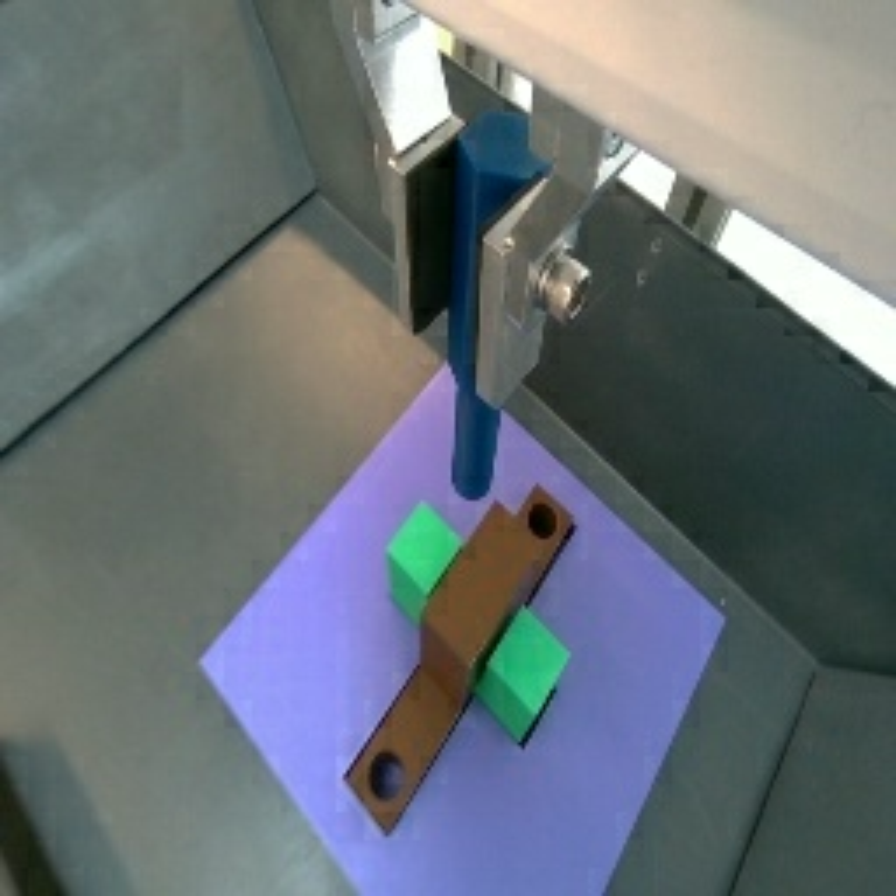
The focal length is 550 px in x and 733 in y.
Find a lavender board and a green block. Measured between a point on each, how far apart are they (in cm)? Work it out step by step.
Lavender board: at (309, 666), depth ≈ 32.2 cm
Green block: at (421, 551), depth ≈ 29.5 cm
Offset across the image ≈ 8.7 cm
Depth offset = 32.2 − 29.5 = 2.7 cm
Total distance = √(offset across the image² + depth offset²) = √(8.7² + 2.7²) = 9.1 cm
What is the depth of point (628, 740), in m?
0.312
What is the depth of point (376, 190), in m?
0.497
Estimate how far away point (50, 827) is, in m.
0.331
